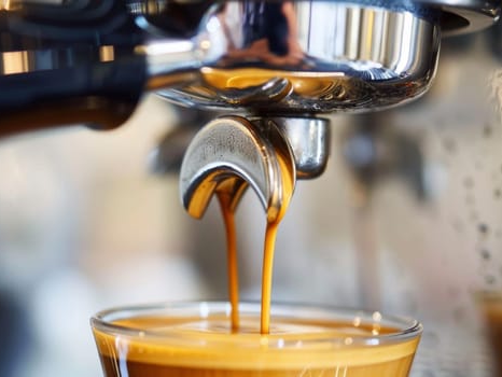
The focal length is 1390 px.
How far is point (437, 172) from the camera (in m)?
0.360
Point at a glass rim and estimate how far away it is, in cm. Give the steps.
Pixel: (252, 307)
Edges: (94, 317), (420, 326)
Span in the image = sqrt((420 - 94)**2 + (326 - 317)**2) = 326 px
Actual span ~ 7.3 cm
Depth = focal length * actual span / span in the image = 1390 * 7.3 / 326 = 31.1 cm
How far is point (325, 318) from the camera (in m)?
0.315
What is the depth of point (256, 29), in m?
0.243
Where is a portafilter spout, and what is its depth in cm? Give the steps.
Pixel: (252, 161)
Edges: (180, 179), (329, 141)
Span in the image = sqrt((329 - 180)**2 + (179 - 141)**2) = 154 px
Actual span ~ 3.0 cm
Depth = focal length * actual span / span in the image = 1390 * 3.0 / 154 = 27.1 cm
